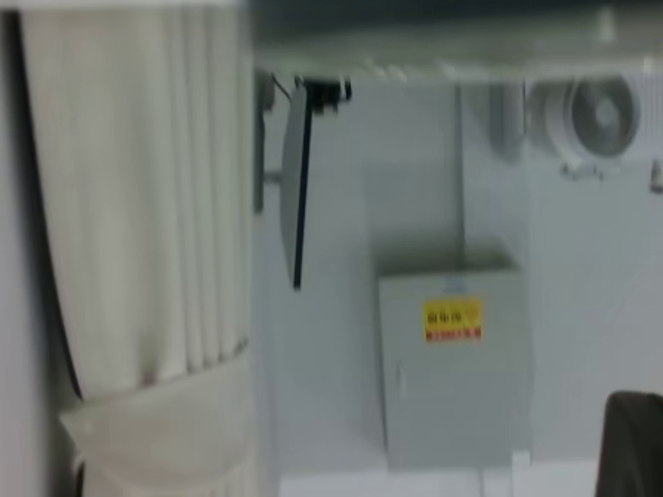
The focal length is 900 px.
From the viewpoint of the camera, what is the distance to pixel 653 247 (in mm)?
3143

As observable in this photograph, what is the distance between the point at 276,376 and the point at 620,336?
1235mm

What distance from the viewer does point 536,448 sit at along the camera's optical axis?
327.9 cm

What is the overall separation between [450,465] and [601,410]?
0.575 metres

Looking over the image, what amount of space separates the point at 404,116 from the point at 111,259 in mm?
2455

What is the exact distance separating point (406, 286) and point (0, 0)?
2.585 m

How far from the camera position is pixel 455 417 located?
3.236 metres

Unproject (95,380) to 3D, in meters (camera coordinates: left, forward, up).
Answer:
(0.198, 0.768, -0.111)

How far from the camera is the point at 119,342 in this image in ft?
2.483

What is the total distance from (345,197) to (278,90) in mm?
1021

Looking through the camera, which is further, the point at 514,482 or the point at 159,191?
the point at 514,482

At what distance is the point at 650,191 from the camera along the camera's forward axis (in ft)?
10.214

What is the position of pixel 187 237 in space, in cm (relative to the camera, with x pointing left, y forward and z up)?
(11.9, 74.6, 0.9)

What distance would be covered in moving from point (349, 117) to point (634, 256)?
3.638 ft

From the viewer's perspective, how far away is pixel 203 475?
31.75 inches

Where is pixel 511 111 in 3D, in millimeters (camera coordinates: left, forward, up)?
(-622, 3087, 474)

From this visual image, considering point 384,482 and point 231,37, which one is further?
point 384,482

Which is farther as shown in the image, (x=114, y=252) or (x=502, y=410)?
(x=502, y=410)

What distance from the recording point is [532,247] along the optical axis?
3156 millimetres

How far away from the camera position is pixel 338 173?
314.5 centimetres

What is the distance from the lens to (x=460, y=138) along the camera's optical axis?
10.197 feet
